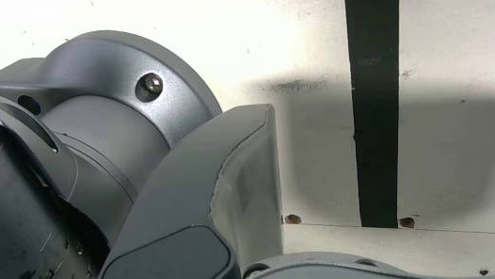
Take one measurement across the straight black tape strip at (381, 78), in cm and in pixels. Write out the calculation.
Actual size ≈ 2.0 cm
Edge pixels: (351, 78), (398, 78)
Size in pixels = 398 - 351 = 47 px
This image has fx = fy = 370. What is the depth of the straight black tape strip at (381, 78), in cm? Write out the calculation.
Distance from the camera = focal length * actual size / size in pixels = 370 * 2.0 / 47 = 15.7 cm
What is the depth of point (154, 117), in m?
0.170
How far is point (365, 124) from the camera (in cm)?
17.3
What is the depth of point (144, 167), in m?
0.160
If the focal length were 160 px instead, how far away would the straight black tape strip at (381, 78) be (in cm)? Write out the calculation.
Distance from the camera = focal length * actual size / size in pixels = 160 * 2.0 / 47 = 6.8 cm
